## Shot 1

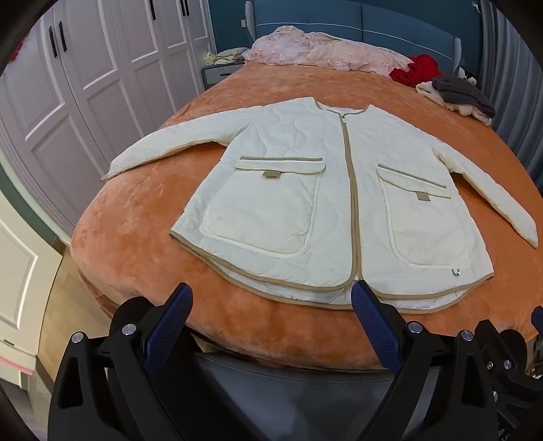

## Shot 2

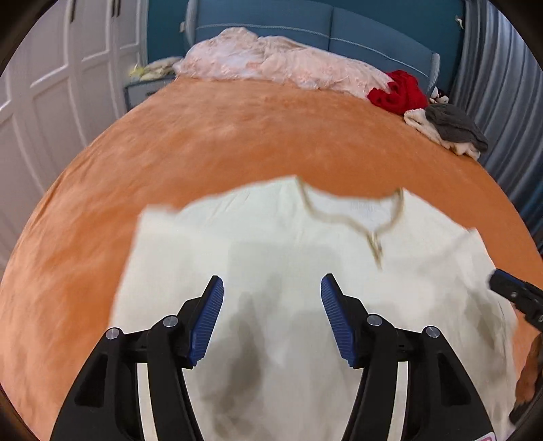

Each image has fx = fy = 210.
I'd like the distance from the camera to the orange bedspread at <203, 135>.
Roughly 14.6 inches.
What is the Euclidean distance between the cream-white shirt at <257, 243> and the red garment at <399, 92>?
I'd say 47.0 inches.
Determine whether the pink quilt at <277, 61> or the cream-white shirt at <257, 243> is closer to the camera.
The cream-white shirt, it seems.
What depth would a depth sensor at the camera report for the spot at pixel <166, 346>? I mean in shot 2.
Estimated at 2.3 inches.
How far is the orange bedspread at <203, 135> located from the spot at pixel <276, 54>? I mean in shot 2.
My estimate is 30.4 inches.
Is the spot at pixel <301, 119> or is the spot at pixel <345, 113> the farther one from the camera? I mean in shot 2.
It's the spot at pixel <345, 113>.
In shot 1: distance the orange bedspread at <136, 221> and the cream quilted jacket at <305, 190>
It comes to 12.1 inches.
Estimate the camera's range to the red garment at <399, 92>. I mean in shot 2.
Around 31.6 inches.
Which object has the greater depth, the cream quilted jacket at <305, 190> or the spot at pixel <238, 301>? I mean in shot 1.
It would be the cream quilted jacket at <305, 190>.
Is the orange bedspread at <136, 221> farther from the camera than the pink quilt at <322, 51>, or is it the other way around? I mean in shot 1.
The pink quilt is the farther one.
